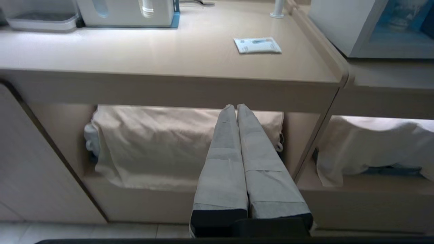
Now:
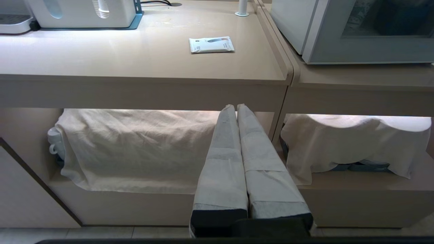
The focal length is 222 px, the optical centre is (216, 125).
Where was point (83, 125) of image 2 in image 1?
[118, 122]
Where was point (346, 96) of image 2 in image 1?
[397, 100]
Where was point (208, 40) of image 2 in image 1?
[253, 41]
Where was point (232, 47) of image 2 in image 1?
[278, 48]
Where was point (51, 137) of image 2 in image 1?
[87, 134]
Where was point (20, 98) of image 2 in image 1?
[73, 95]
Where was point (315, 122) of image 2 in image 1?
[350, 125]
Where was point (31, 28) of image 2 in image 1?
[76, 26]
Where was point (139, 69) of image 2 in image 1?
[192, 69]
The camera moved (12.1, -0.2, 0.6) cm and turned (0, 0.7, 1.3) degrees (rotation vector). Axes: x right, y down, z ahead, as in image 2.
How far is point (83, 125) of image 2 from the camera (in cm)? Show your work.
Same point in image 1: (118, 122)
Lens distortion: small
Without the rotation = (118, 122) rotated by (0, -0.7, -1.3) degrees = (115, 124)
Parallax in x = 115 - 83 = 32 px
Pixels from centre = 115 - 216 = -101 px
Depth = (focal length × move right - pixels from centre × move ahead) / parallax = (222 × 12.1 - (-101) × 0.6) / 32 = (2686.2 - (-60.6)) / 32 = 2746.8 / 32 = 85.8 cm
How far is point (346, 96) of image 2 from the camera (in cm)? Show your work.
Same point in image 1: (397, 100)
Lens distortion: small
Without the rotation = (397, 100) rotated by (0, -0.7, -1.3) degrees = (392, 96)
Parallax in x = 392 - 346 = 46 px
Pixels from centre = 392 - 216 = 176 px
Depth = (focal length × move right - pixels from centre × move ahead) / parallax = (222 × 12.1 - 176 × 0.6) / 46 = (2686.2 - 105.6) / 46 = 2580.6 / 46 = 56.1 cm
